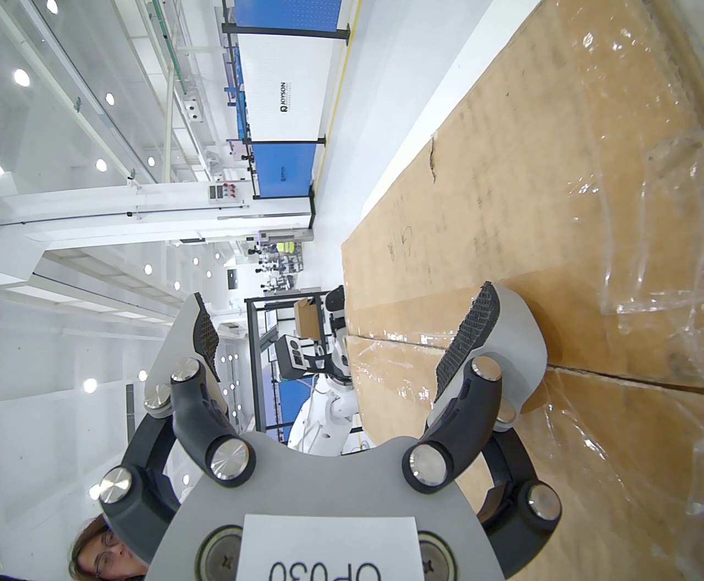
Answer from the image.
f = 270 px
Operator: Point (324,368) vs point (305,169), which is nearer the lens?
Robot: Going with point (324,368).
Operator: Estimate the camera's range to point (339,441). I need it in m.
Robot: It's roughly 0.52 metres from the lens.
Operator: Say the depth of point (100,432). I need it in m.
Robot: The camera is 4.18 metres from point (100,432).
Operator: How much distance separates the camera from point (92,351)? I need it in m.
Robot: It's about 4.28 metres away.
